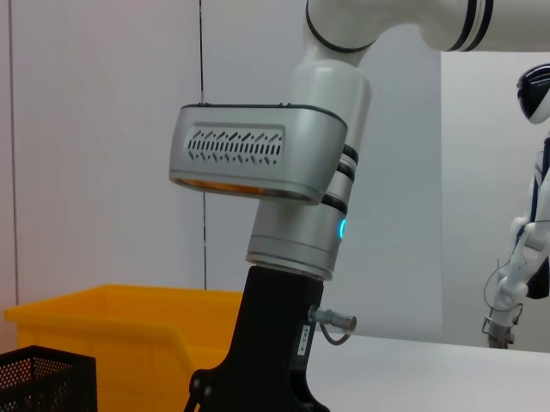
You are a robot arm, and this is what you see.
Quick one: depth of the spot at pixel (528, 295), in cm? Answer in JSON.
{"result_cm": 185.9}
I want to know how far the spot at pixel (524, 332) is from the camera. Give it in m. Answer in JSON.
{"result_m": 2.259}
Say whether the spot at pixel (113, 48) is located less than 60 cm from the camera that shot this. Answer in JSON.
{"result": false}
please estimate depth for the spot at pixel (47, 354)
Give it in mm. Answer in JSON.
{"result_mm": 390}
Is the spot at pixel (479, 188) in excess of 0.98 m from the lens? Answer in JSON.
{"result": true}
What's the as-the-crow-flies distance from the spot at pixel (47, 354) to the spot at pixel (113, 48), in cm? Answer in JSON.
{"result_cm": 46.5}
